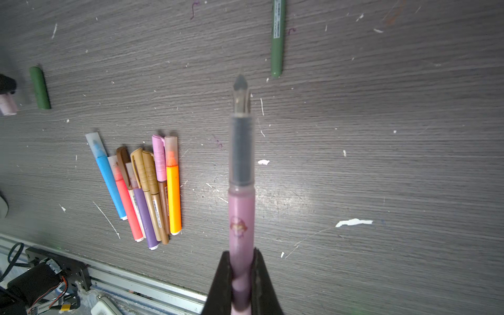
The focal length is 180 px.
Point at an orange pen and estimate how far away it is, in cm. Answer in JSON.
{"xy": [170, 140], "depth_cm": 22.0}
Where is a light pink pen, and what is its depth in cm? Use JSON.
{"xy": [240, 237], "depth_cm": 7.7}
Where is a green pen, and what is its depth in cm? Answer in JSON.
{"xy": [279, 47], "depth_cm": 16.0}
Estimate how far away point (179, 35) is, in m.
0.20
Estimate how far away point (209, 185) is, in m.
0.23
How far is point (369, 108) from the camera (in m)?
0.16
